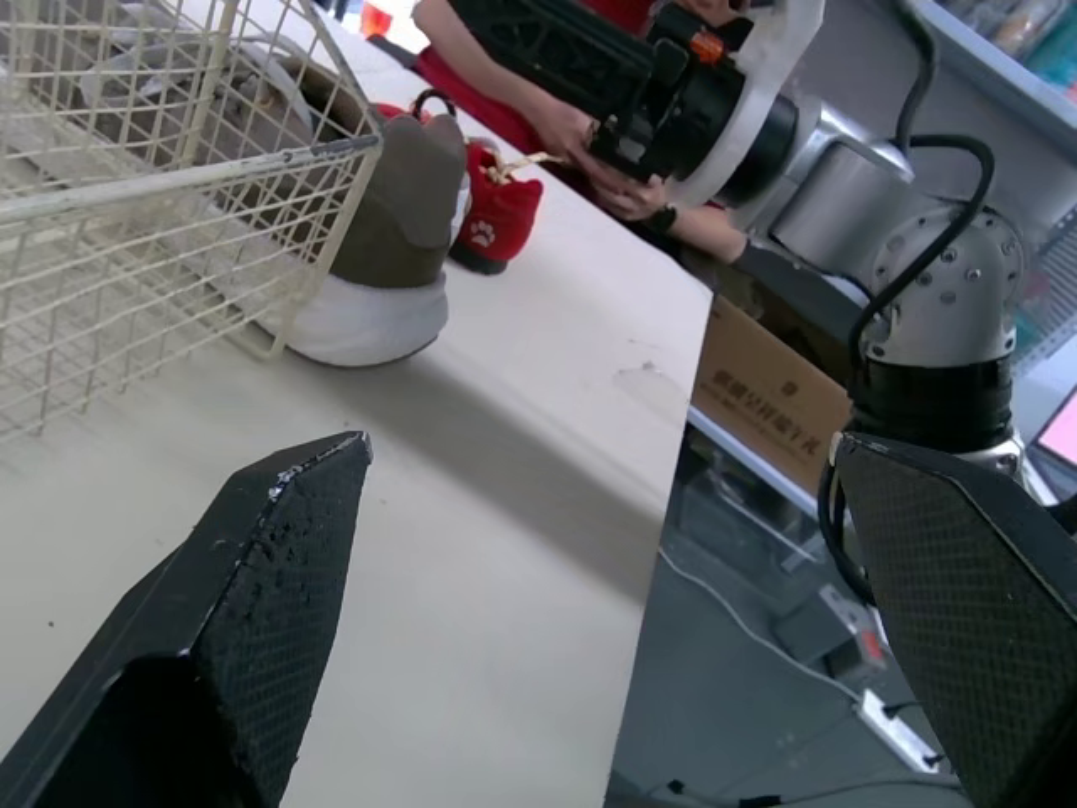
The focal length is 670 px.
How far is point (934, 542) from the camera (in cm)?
7.7
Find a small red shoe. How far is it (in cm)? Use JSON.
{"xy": [498, 223], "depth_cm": 40.4}
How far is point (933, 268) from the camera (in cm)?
26.8
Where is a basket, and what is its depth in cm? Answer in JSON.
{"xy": [192, 143], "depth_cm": 24.4}
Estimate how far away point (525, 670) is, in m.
0.22
